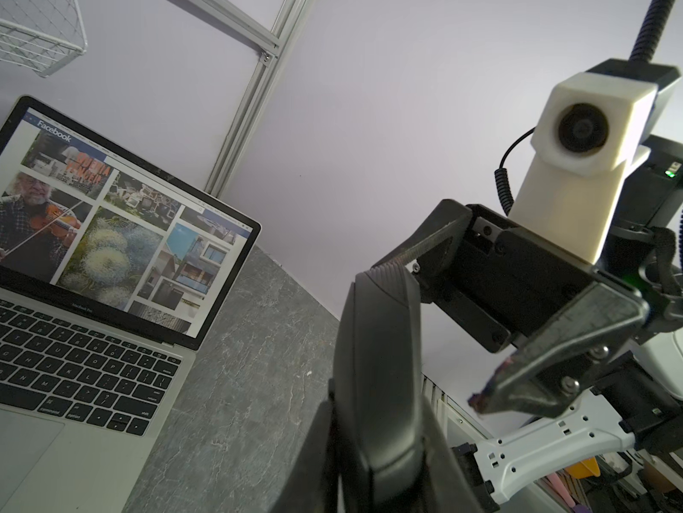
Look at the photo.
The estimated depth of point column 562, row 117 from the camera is 0.113 metres.
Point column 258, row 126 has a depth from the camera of 0.755 metres.
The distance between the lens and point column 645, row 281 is 0.169 metres.
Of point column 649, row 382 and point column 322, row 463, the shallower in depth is point column 322, row 463.
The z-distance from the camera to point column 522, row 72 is 0.533 metres.
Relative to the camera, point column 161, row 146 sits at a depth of 0.635 metres.
